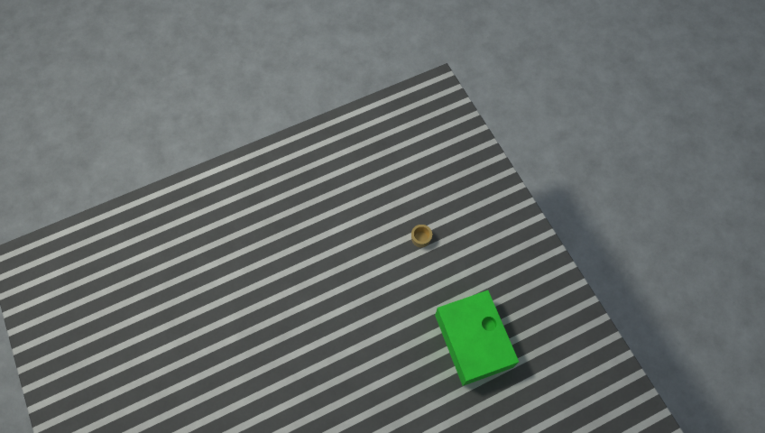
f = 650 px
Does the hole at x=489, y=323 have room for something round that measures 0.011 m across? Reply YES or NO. YES
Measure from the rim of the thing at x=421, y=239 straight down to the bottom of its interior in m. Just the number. 0.019
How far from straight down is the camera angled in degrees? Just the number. 23
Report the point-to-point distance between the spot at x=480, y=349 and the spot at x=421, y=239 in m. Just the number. 0.208
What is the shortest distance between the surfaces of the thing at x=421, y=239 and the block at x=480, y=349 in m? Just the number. 0.110
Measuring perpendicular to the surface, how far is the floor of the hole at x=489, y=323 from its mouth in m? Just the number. 0.013
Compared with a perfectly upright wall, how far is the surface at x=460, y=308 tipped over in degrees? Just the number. 90
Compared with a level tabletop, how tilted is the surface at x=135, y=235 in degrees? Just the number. 0
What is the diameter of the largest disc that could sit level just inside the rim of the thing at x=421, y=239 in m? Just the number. 0.026
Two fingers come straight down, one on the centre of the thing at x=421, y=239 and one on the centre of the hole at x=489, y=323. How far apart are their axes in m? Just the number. 0.179
